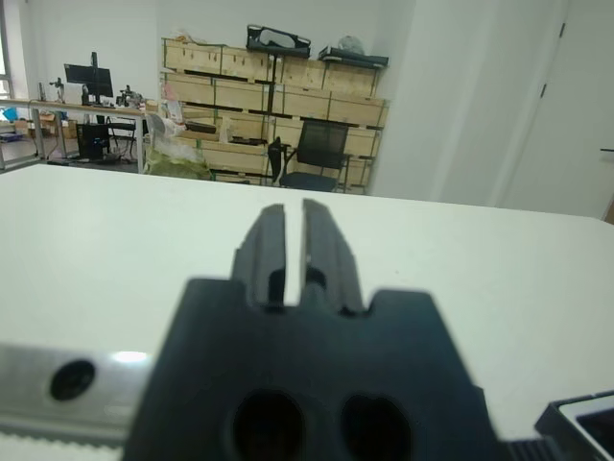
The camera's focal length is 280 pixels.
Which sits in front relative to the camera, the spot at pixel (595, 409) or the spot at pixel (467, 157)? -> the spot at pixel (595, 409)
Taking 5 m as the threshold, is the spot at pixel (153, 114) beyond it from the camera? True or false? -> false
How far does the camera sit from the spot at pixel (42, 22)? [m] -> 3.06 m
